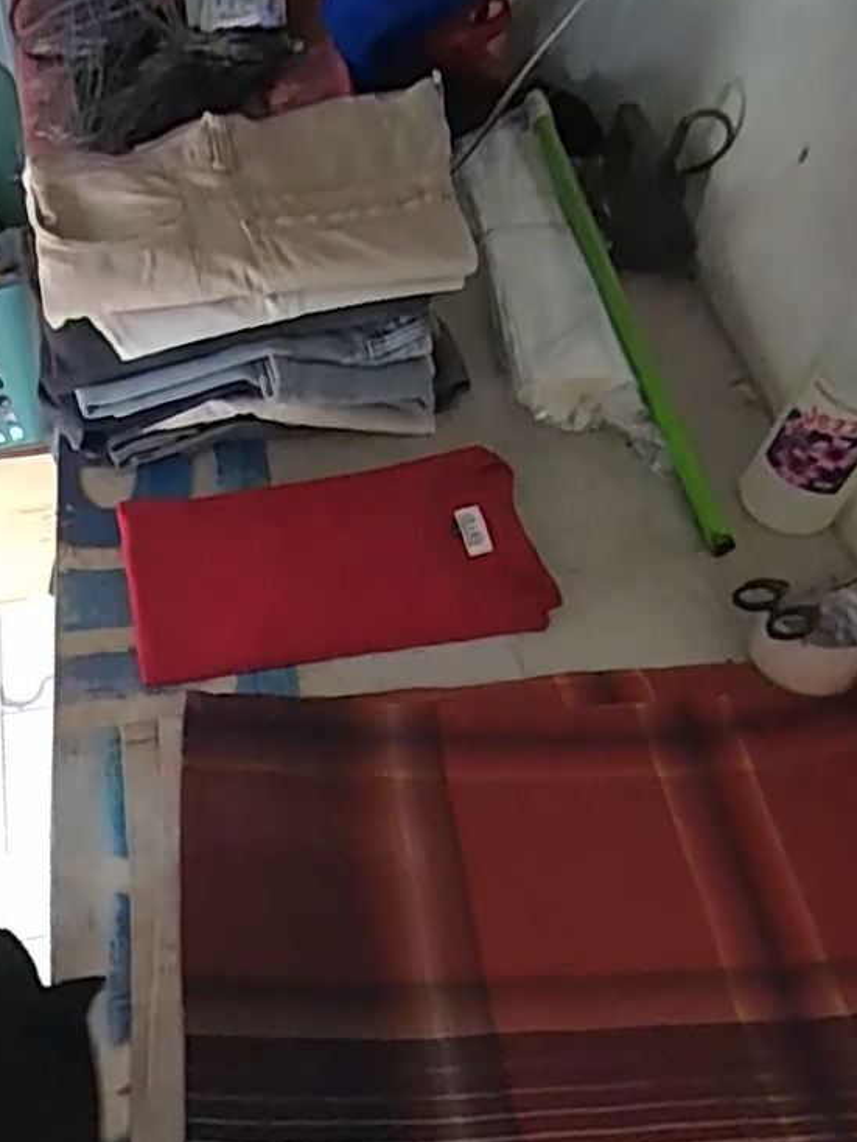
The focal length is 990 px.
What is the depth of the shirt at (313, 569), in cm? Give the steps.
Endpoints: (129, 605), (536, 547)
True size ≈ 33.8 cm
Size in pixels = √((536 - 129)² + (605 - 547)²) = 411 px
Depth = focal length × true size / size in pixels = 990 × 33.8 / 411 = 81.4 cm
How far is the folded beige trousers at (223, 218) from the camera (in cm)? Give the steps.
Endpoints: (38, 266), (453, 178)
True size ≈ 34.7 cm
Size in pixels = √((453 - 38)² + (266 - 178)²) = 424 px
Depth = focal length × true size / size in pixels = 990 × 34.7 / 424 = 81.0 cm
